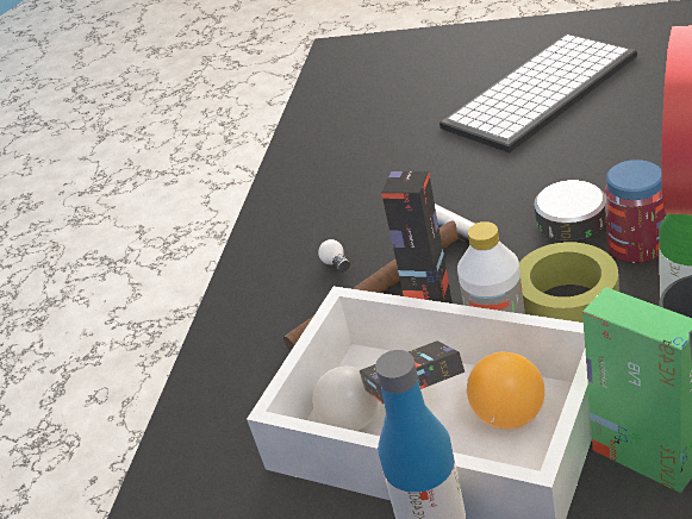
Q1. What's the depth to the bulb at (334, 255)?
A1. 122 centimetres

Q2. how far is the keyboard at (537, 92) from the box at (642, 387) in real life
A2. 70 centimetres

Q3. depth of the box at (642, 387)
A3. 84 centimetres

